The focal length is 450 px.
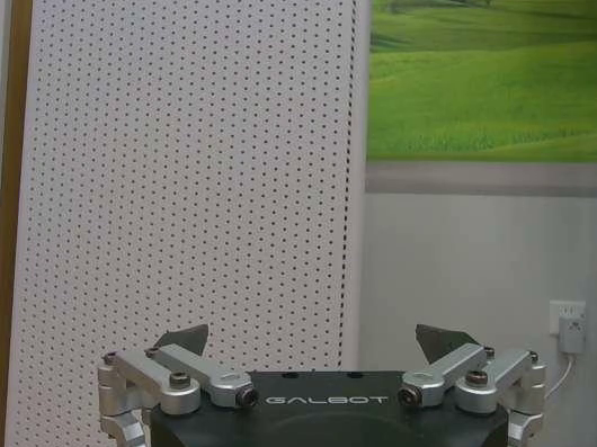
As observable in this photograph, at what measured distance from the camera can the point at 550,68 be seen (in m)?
1.129

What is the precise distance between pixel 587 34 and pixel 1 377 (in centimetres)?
148.3

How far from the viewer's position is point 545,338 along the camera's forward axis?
1.097 m

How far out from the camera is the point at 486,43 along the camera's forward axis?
1150 millimetres

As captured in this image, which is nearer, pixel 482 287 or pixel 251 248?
pixel 251 248

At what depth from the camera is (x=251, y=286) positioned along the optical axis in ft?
2.143

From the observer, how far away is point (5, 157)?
0.755m

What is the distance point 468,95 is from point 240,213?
0.779 metres

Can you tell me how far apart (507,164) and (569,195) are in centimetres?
16.5

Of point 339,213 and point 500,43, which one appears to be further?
point 500,43

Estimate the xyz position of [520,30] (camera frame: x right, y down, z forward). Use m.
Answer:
(0.564, -0.489, 1.141)

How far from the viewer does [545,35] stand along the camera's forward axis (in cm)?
113.4

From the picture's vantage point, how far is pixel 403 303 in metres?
1.142

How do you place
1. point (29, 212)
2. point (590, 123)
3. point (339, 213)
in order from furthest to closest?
point (590, 123) > point (29, 212) > point (339, 213)

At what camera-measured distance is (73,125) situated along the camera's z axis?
0.699 metres

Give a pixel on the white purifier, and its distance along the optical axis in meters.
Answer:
(186, 180), 0.673 meters

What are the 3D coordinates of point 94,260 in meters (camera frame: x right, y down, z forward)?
(-0.319, 0.059, 0.683)

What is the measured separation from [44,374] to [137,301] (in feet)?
0.642
